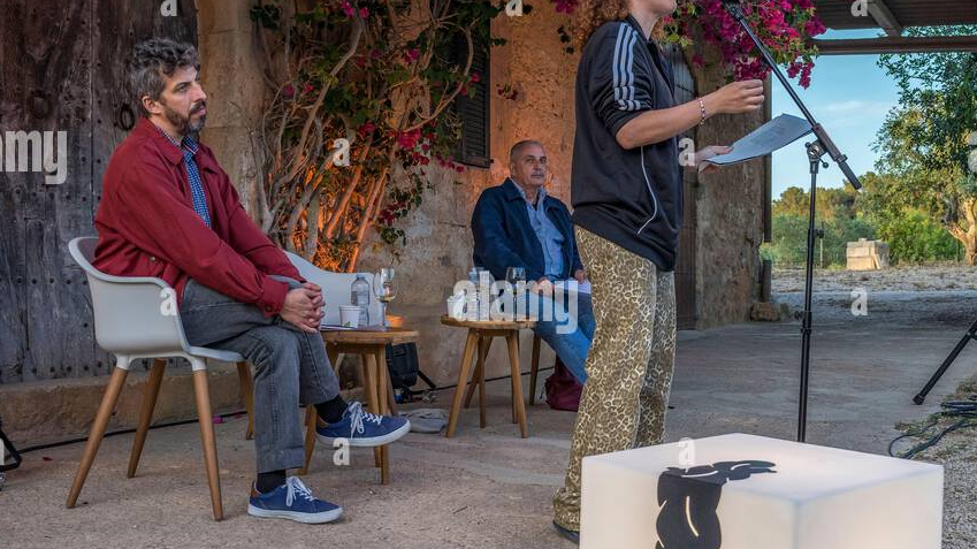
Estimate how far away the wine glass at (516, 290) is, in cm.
459.0
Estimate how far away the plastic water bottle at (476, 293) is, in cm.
438.3
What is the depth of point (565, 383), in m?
5.29
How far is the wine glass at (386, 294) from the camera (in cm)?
400.4
